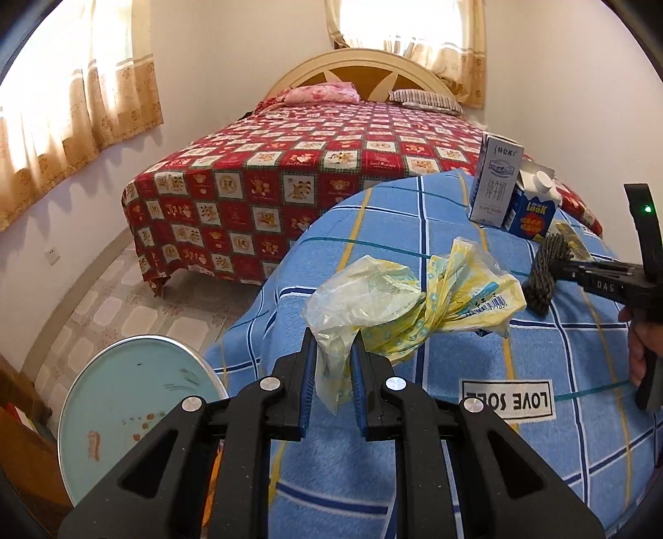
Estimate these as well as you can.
Work out how far the surface at (262, 151) is from the camera's viewpoint. (Unit: cm) Round it. Return JSON.
Answer:
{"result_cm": 62}
Which of the surface at (368, 370) and the red-covered bed at (289, 165) is at the greater distance from the camera? Return JSON.
Answer:
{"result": "red-covered bed at (289, 165)"}
Tell me the distance between the camera and the surface at (250, 328). (Unit: cm) Round it. Return JSON.
Answer:
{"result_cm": 37}
Let me know the depth of the surface at (303, 250). (Unit: cm) Round it. Return JSON.
Answer:
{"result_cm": 27}
Depth reading at the surface at (388, 85)? (Unit: cm) Round it. Return JSON.
Answer:
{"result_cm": 185}
In terms of depth, which comes first from the camera: the surface at (465, 109) or the surface at (171, 212)? Return JSON.
Answer:
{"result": "surface at (171, 212)"}
